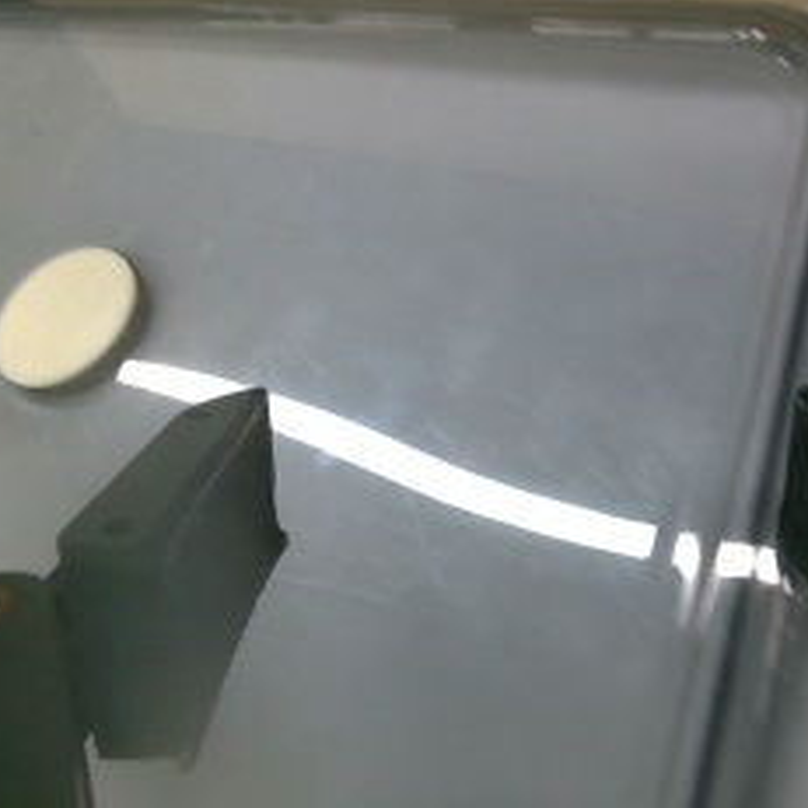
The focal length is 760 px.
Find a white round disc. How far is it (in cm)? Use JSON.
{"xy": [68, 309], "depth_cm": 16.5}
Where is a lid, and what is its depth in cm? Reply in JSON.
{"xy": [484, 218], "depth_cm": 15.5}
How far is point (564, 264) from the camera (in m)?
0.145
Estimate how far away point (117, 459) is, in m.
0.148
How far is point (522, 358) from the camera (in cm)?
13.8
